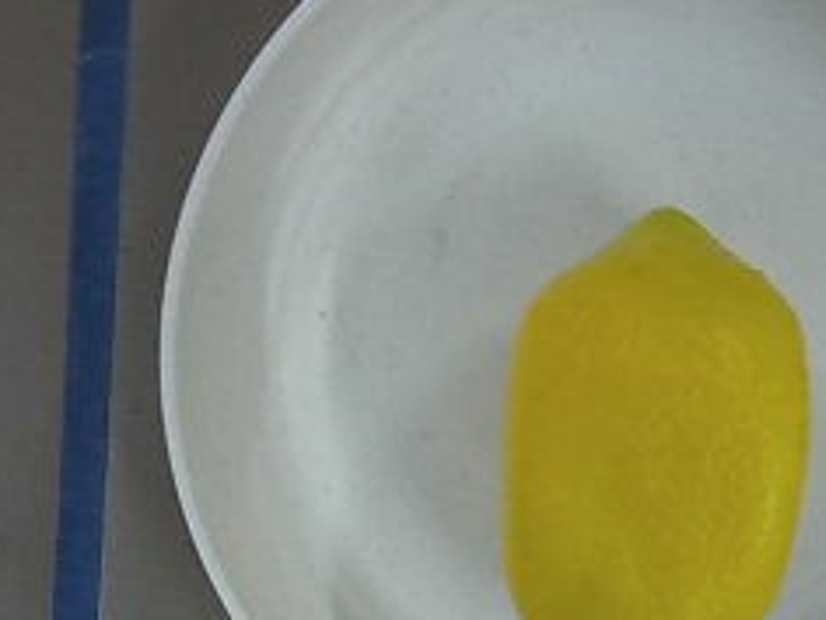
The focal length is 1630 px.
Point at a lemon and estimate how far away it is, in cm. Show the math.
Location: (659, 397)
Opposite edges: (510, 454), (804, 467)
Size in the image = sqrt((804 - 510)**2 + (467 - 454)**2) = 294 px
Real size ~ 5.2 cm
Depth = focal length * real size / size in the image = 1630 * 5.2 / 294 = 28.8 cm
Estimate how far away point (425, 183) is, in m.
0.33
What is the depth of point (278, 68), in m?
0.30
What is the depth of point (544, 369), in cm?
29.3
